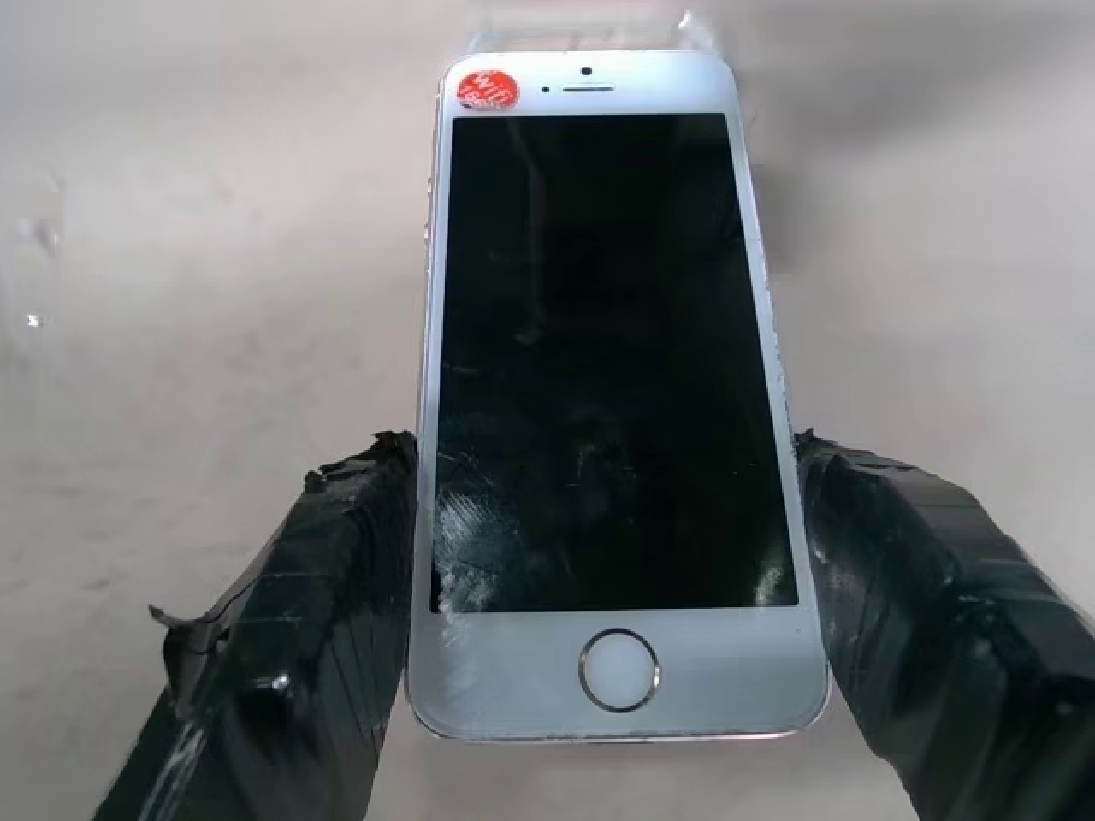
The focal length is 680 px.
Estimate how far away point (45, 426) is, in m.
0.127
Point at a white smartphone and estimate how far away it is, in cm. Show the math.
Pixel: (597, 341)
Endpoints: (420, 406), (781, 370)
Span in the image = sqrt((781 - 420)^2 + (406 - 370)^2) = 363 px
Real span ≈ 5.6 cm
Depth = focal length * real span / span in the image = 680 * 5.6 / 363 = 10.5 cm
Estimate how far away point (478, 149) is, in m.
0.122
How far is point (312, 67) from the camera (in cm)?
15.2
